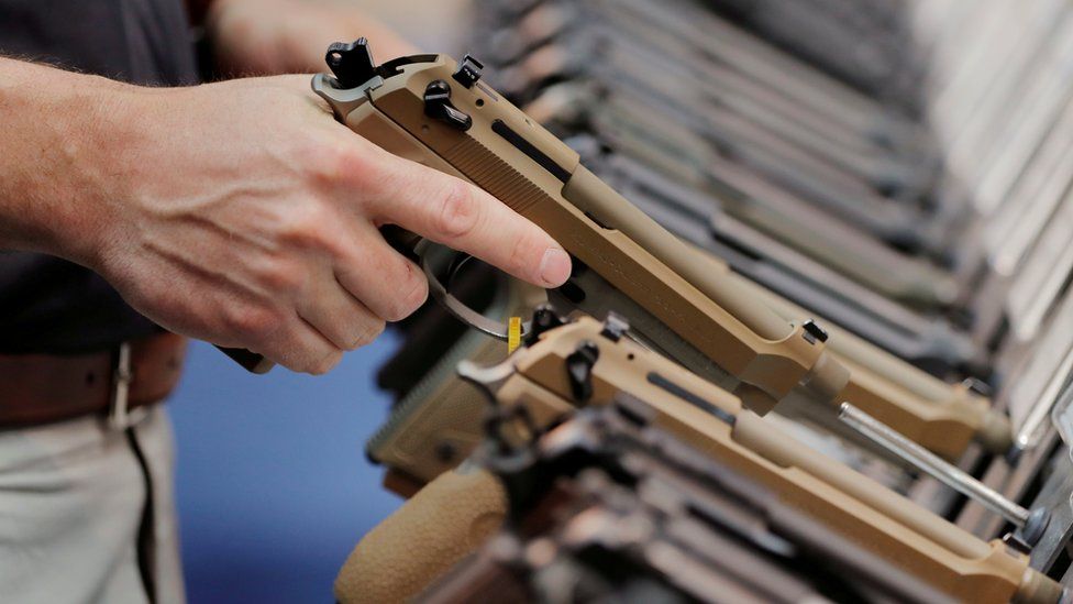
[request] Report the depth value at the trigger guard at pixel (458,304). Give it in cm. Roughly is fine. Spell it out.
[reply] sixty centimetres
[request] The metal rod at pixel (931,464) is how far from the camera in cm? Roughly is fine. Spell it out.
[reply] sixty-three centimetres
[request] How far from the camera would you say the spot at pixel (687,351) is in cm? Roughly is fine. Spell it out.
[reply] sixty-one centimetres
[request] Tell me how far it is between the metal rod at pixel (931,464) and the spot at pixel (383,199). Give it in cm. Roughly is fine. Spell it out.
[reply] twenty-three centimetres
